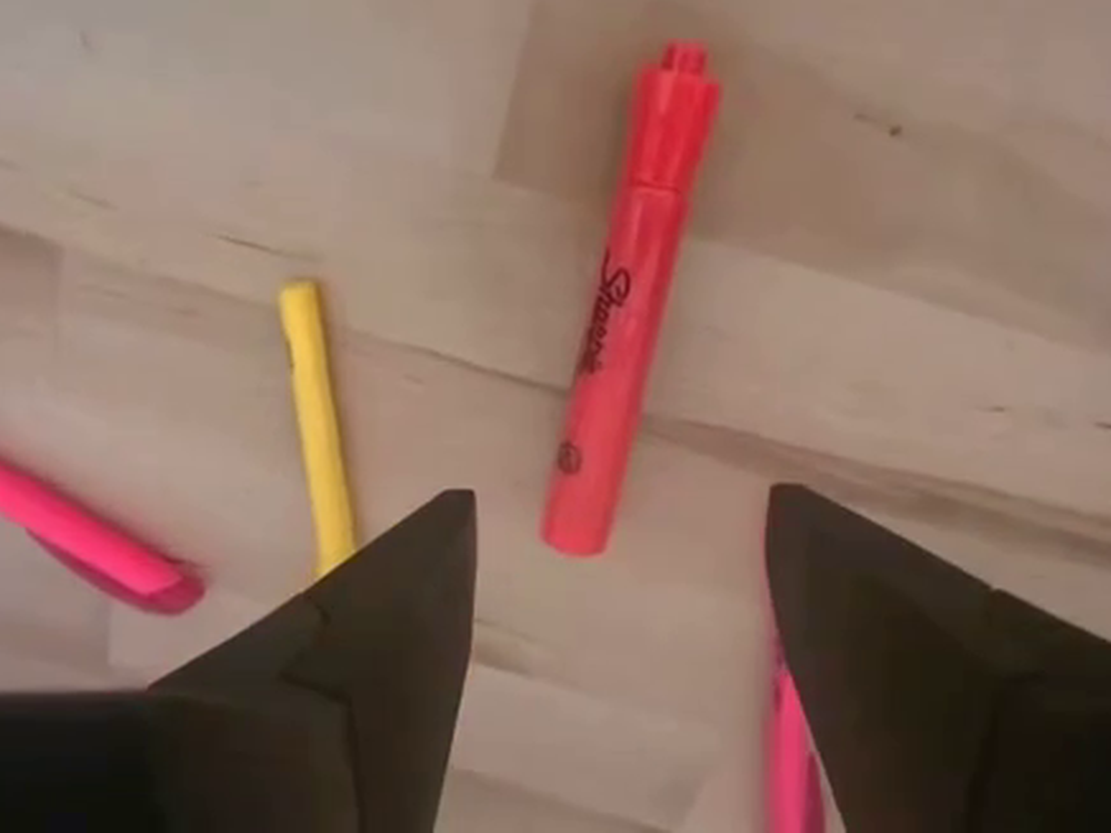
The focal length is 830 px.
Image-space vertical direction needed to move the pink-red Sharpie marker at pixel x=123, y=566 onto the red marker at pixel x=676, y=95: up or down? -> up
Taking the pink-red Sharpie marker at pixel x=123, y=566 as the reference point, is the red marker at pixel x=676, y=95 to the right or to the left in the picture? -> right
